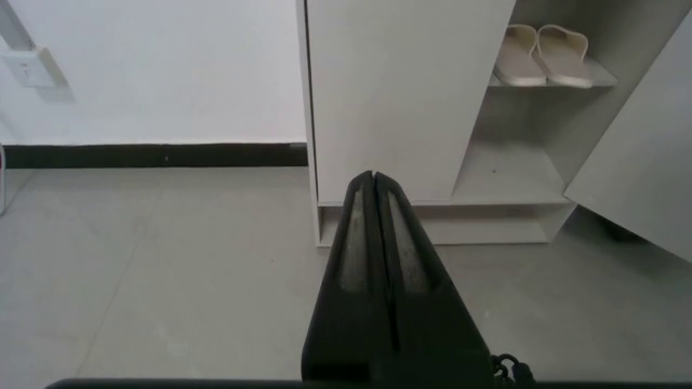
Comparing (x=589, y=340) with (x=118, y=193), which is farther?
(x=118, y=193)

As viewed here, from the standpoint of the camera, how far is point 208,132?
80.4 centimetres

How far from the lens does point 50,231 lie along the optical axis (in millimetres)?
741

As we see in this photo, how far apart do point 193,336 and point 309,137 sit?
391mm

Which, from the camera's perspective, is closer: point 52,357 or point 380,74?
point 380,74

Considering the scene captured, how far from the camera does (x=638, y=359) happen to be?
22.99 inches

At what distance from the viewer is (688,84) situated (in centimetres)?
44.4

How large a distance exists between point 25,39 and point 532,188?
97.3 cm

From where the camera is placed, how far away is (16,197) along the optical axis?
800 mm

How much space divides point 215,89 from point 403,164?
43.4 centimetres

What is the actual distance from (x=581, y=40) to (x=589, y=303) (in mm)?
461

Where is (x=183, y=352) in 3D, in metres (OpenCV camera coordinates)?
(-0.261, 0.254, 0.581)

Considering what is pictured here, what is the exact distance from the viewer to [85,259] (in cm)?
69.5

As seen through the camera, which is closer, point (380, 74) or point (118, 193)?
point (380, 74)

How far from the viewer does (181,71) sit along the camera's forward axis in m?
0.703

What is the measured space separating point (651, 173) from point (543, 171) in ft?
0.589

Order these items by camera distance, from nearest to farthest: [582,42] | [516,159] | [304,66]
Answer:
[304,66] < [582,42] < [516,159]

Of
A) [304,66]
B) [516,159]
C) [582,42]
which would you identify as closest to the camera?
[304,66]

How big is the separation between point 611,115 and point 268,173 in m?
0.665

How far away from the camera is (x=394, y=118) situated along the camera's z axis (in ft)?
1.609

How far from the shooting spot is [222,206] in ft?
2.565

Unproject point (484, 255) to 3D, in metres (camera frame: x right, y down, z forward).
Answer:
(0.288, 0.116, 0.714)

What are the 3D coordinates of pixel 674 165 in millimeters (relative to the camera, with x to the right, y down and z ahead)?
(468, -46, 494)
